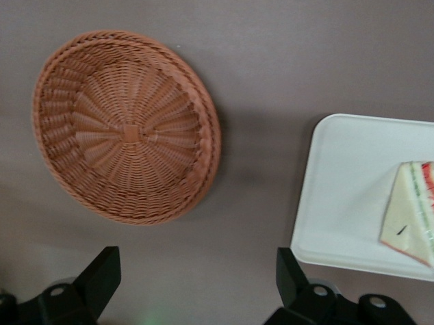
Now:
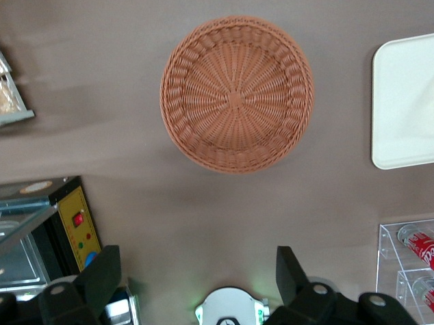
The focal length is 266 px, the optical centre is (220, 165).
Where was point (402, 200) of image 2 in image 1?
hidden
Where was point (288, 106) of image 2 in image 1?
[196, 158]
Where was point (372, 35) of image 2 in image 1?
[319, 98]
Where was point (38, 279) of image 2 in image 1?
out of view
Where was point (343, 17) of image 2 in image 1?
[287, 66]
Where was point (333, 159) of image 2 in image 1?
[245, 231]
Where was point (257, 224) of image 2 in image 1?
[148, 275]
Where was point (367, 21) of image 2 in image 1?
[317, 80]
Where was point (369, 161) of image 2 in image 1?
[289, 247]
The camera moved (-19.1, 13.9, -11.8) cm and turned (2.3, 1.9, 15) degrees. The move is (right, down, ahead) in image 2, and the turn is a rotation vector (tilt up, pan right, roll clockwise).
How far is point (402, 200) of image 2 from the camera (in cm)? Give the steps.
Match in image 1: hidden, so can't triangulate
Estimated depth ≈ 62.3 cm
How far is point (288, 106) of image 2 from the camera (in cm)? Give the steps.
Match in image 1: (196, 158)
Lens distortion: small
Corrected for the turn = (196, 158) rotated by (-2.3, -1.9, -15) degrees = (188, 176)
Parallax in x = 188 - 288 = -100 px
Pixels from centre = 188 - 220 = -32 px
Depth = (focal length · move right - pixels from centre · move ahead) / parallax = (266 · (-19.1) - (-32) · (-11.8)) / (-100) = (-5080.6 - 377.6) / (-100) = -5458.2 / (-100) = 54.6 cm
